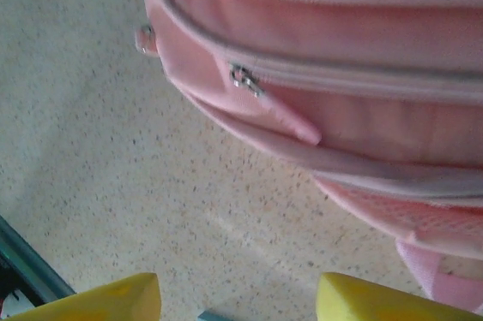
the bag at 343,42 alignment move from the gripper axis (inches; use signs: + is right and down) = (1.5, -2.3)
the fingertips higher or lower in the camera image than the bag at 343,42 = lower
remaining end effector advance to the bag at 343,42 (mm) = 56
